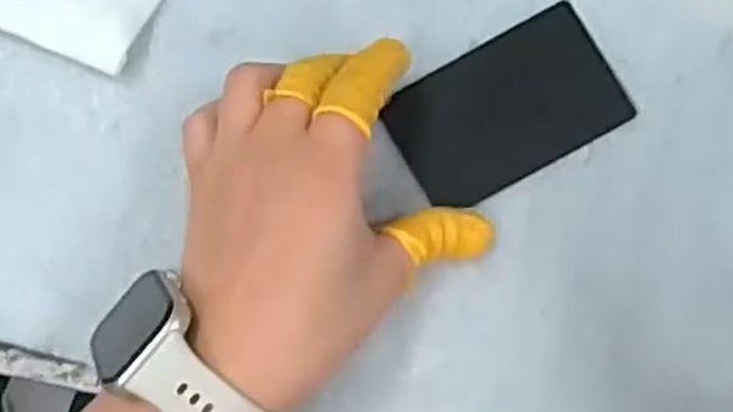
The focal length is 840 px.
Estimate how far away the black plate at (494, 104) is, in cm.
32.3
